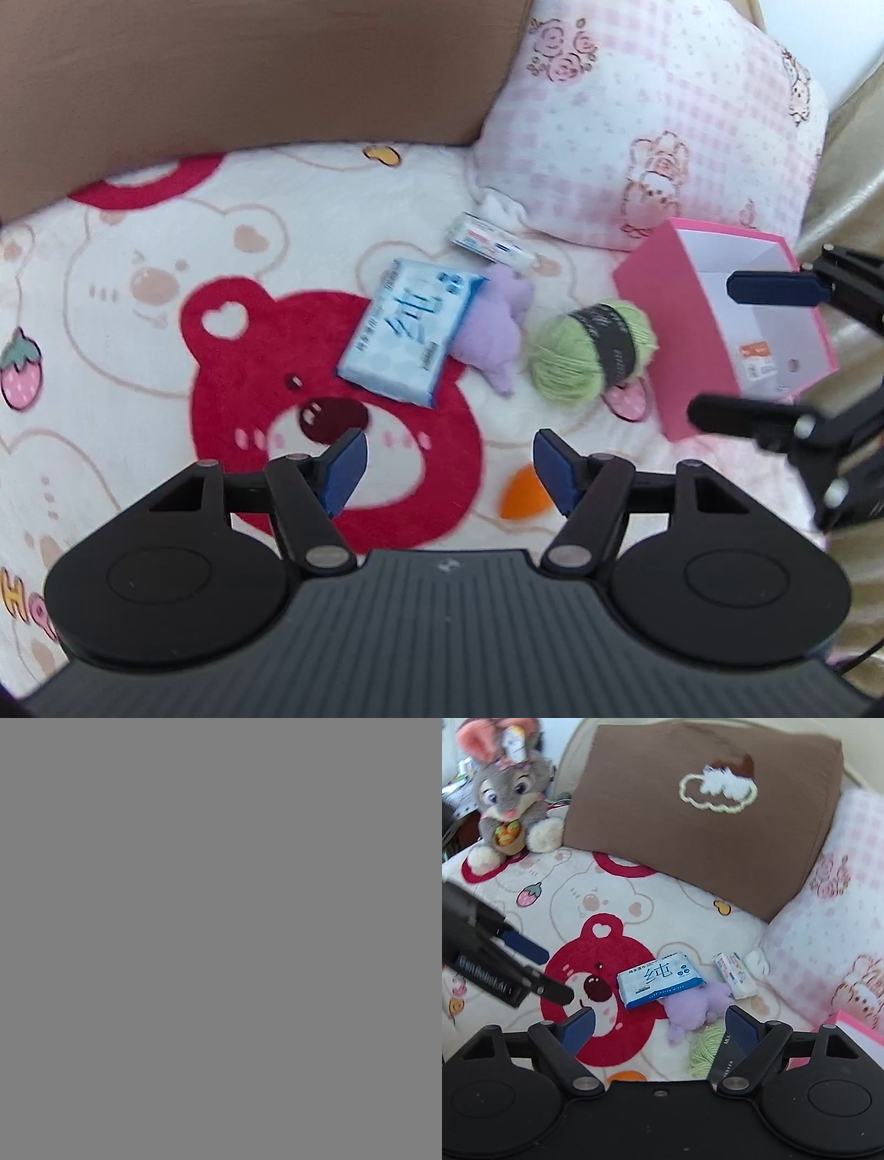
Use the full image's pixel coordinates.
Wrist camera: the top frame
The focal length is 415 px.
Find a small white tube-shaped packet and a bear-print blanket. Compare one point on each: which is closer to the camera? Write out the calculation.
Small white tube-shaped packet: at (489, 243), depth ≈ 36.9 cm
Bear-print blanket: at (166, 342), depth ≈ 27.7 cm
Comparison: 27.7 < 36.9
Answer: bear-print blanket
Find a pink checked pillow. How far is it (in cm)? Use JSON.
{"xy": [652, 111], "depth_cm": 36.1}
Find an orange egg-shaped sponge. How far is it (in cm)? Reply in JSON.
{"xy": [522, 492], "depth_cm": 29.9}
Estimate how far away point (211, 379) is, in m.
0.280
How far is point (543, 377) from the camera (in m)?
0.340
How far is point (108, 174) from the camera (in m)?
0.295
